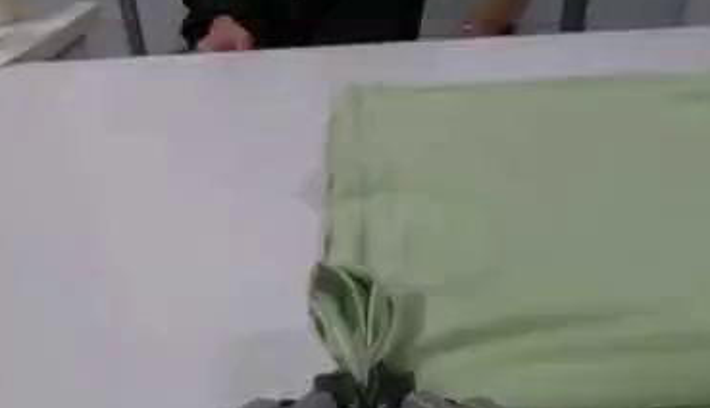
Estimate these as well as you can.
- Depth to the shirt at 630,231, please.
(A) 17.8 centimeters
(B) 28.8 centimeters
- (B)
- Depth to pixel 689,231, please.
(A) 28.6 centimeters
(B) 66.1 centimeters
(C) 100.5 centimeters
(D) 43.5 centimeters
- (A)
- Depth to pixel 112,27, please.
(A) 126.5 centimeters
(B) 56.6 centimeters
(C) 189.1 centimeters
(D) 84.7 centimeters
- (C)
- Depth to pixel 206,141, please.
(A) 20.8 centimeters
(B) 42.8 centimeters
- (B)
- Depth to pixel 24,62, please.
(A) 67.9 centimeters
(B) 112.3 centimeters
(C) 185.7 centimeters
(D) 307.0 centimeters
- (A)
- Depth to pixel 74,328, please.
(A) 6.0 centimeters
(B) 12.6 centimeters
(C) 26.5 centimeters
(D) 2.9 centimeters
- (C)
- Would you say pixel 253,85 lies more than 80 centimeters from where the camera is?
(A) Yes
(B) No
- (B)
